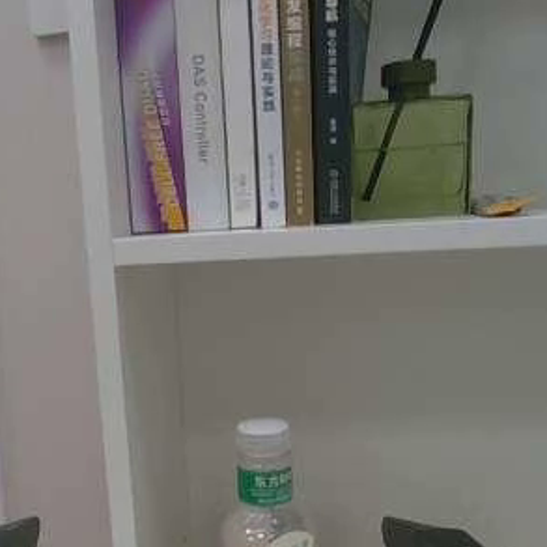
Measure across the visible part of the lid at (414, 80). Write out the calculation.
Real span ~ 3.9 cm
Edges: (381, 80), (434, 80)
Span in pixels = 434 - 381 = 53 px
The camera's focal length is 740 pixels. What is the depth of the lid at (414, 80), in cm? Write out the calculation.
Distance from the camera = focal length * real span / span in pixels = 740 * 3.9 / 53 = 54.5 cm
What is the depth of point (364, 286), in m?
0.71
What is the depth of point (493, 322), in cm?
69.8
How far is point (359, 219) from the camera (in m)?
0.58
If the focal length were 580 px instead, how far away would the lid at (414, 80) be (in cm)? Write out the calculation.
Distance from the camera = focal length * real span / span in pixels = 580 * 3.9 / 53 = 42.7 cm
